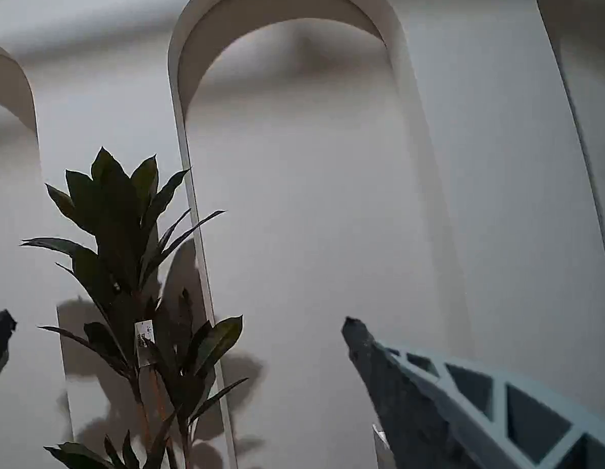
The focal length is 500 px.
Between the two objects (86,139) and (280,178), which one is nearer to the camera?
(86,139)

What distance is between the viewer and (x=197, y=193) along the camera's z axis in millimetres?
1767

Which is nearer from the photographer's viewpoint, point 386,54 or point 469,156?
point 469,156

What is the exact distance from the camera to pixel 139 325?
1367mm

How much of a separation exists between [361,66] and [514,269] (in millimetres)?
867

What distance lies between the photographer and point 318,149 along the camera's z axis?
180.8 cm

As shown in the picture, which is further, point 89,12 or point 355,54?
point 355,54

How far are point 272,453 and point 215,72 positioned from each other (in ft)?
4.57

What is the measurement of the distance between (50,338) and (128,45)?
1095 millimetres

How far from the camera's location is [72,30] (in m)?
1.57

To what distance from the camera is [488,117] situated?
5.459ft

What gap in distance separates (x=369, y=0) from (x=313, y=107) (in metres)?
0.43

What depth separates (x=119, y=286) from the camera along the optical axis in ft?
4.52

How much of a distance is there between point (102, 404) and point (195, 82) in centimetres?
118.4

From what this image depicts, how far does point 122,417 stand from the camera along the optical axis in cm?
150.5

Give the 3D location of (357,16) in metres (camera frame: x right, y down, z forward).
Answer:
(0.227, -0.810, 1.853)

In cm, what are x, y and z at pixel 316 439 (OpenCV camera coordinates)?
(6.3, 71.0, 174.8)

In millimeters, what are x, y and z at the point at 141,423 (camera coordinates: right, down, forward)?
(-490, 607, 1506)

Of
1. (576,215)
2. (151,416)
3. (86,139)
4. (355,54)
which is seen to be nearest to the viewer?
(151,416)

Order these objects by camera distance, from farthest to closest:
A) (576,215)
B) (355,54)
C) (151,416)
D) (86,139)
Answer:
1. (355,54)
2. (576,215)
3. (86,139)
4. (151,416)

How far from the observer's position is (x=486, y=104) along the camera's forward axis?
1666 mm

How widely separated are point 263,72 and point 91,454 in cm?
142.4

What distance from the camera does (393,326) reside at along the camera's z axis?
5.871 ft
